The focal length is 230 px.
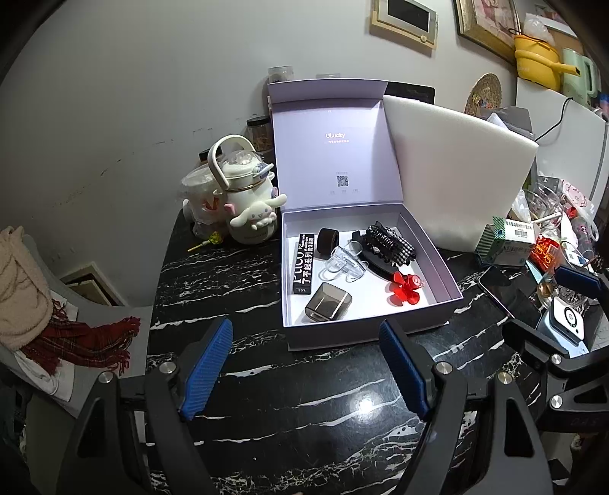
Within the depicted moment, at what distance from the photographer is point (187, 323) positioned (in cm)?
31.2

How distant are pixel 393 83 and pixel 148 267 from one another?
0.893 meters

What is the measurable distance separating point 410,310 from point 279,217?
285 millimetres

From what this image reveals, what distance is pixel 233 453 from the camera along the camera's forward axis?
0.180 metres

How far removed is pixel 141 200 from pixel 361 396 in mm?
698

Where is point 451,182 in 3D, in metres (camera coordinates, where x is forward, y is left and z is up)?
(0.313, -0.242, 0.123)

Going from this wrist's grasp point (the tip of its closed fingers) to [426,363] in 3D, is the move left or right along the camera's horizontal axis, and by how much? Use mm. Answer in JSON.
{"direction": "right", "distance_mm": 48}

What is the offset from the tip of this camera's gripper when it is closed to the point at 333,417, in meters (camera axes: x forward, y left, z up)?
(0.079, -0.033, -0.138)

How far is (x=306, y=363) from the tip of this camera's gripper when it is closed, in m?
0.161

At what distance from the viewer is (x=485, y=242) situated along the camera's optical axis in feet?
1.054

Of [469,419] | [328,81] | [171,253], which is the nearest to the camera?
[469,419]

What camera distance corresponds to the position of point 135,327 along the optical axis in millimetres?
611

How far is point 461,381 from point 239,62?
0.638 meters

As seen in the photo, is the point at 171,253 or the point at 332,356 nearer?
the point at 332,356

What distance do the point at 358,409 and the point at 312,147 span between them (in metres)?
0.406

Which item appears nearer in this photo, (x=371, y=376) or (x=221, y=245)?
(x=371, y=376)

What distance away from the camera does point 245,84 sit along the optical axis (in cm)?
43.6

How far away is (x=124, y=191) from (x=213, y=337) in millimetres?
669

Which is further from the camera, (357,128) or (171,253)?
(171,253)

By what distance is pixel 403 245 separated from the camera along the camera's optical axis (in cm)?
36.5

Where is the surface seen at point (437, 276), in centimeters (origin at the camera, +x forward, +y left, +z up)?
(29.8, -19.3, -2.7)

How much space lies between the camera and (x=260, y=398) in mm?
232

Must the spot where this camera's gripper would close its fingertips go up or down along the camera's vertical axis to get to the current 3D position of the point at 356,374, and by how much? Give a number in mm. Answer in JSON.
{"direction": "down", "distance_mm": 101}

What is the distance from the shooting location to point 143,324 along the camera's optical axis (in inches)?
24.67

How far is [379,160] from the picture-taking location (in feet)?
1.264

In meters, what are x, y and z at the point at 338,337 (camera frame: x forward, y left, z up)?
(0.261, -0.042, -0.093)

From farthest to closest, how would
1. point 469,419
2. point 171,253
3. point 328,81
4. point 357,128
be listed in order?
1. point 171,253
2. point 357,128
3. point 328,81
4. point 469,419
